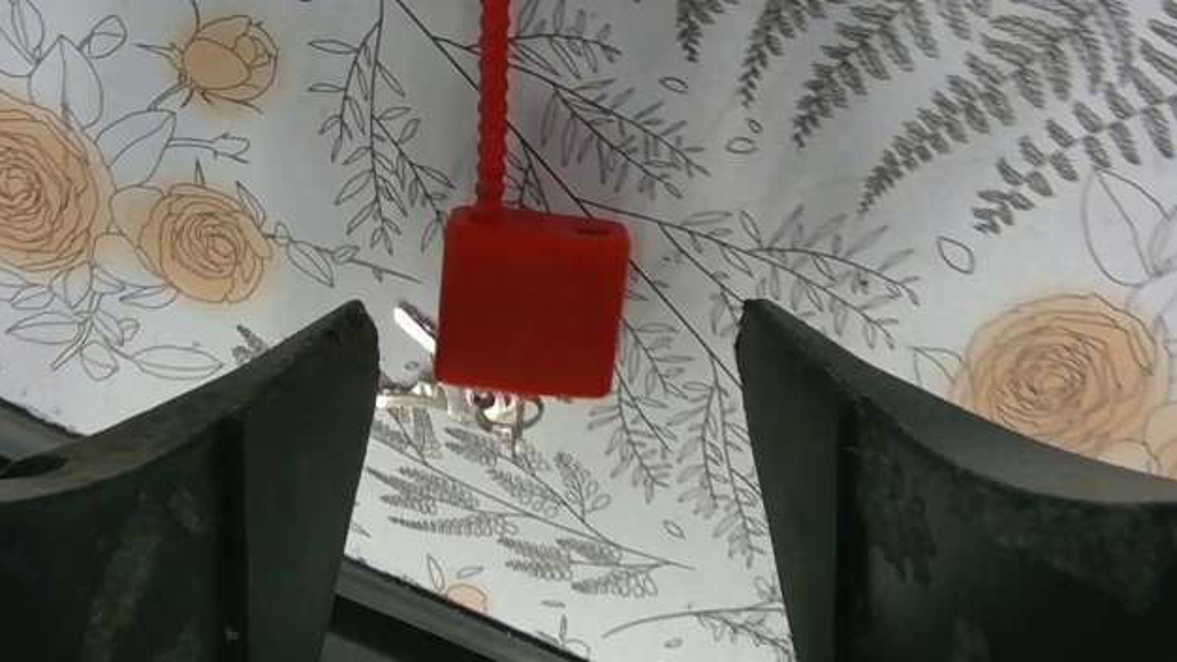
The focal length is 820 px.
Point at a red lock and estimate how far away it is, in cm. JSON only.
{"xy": [533, 266], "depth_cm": 14.3}
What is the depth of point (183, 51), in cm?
15.5
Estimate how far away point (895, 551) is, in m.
0.079
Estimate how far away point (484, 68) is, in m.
0.146
